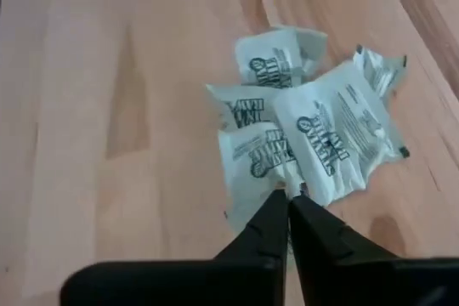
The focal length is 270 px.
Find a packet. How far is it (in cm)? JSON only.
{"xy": [269, 59], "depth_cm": 14.4}
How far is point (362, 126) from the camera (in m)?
0.145
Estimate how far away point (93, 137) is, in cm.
18.6
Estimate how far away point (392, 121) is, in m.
0.151
